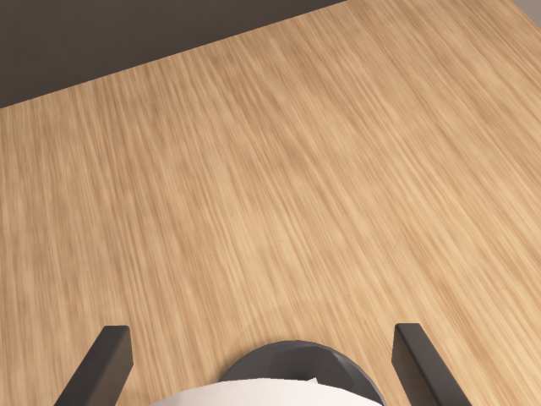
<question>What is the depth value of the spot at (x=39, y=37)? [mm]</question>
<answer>537 mm</answer>
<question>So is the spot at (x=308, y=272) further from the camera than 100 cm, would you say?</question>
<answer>No</answer>
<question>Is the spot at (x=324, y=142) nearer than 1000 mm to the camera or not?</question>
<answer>Yes</answer>
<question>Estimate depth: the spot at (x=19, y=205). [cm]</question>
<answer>52.5 cm</answer>
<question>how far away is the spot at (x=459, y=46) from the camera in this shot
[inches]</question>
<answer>23.8 in</answer>
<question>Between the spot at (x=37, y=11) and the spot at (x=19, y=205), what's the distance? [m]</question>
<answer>0.239 m</answer>
